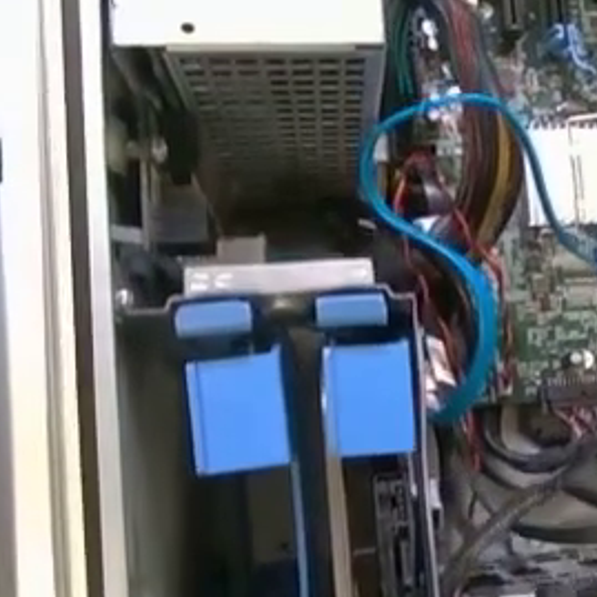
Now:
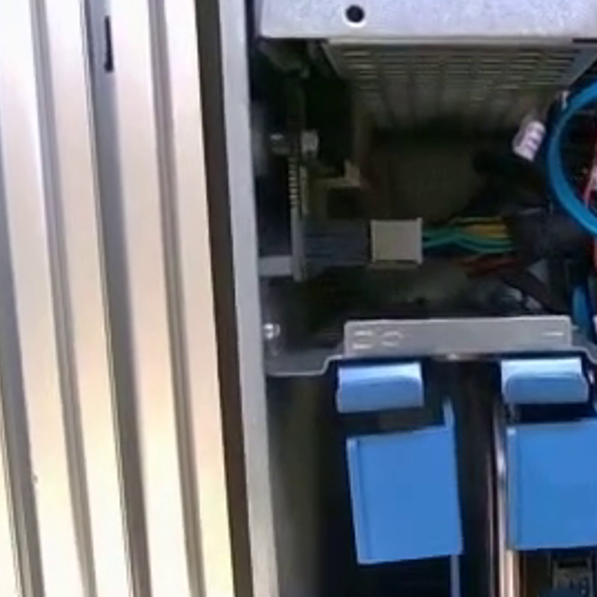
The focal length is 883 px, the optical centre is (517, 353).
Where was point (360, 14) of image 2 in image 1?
[191, 28]
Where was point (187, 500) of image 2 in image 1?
[61, 561]
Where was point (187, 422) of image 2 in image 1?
[63, 484]
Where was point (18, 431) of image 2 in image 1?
out of view
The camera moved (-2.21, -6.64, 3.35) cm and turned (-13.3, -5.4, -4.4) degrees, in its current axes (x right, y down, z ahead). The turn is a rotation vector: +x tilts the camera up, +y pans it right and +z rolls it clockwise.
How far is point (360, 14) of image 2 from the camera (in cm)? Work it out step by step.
Same point in image 1: (191, 28)
Lens distortion: small
Without the rotation = (191, 28) rotated by (13.3, 5.4, 4.4) degrees = (285, -241)
Parallax in y = -241 - 14 = -255 px
Pixels from centre = -241 - 353 = -594 px
Depth = (focal length * move down - pixels from centre * move ahead) / parallax = (883 * (-6.64) - (-594) * 3.35) / (-255) = (-5863.12 - (-1989.9)) / (-255) = -3873.22 / (-255) = 15.2 cm
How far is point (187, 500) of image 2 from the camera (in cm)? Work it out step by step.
Same point in image 1: (61, 561)
Lens distortion: small
Without the rotation = (61, 561) rotated by (13.3, 5.4, 4.4) degrees = (165, 318)
Parallax in y = 318 - 500 = -182 px
Pixels from centre = 318 - 353 = -35 px
Depth = (focal length * move down - pixels from centre * move ahead) / parallax = (883 * (-6.64) - (-35) * 3.35) / (-182) = (-5863.12 - (-117.25)) / (-182) = -5745.87 / (-182) = 31.6 cm
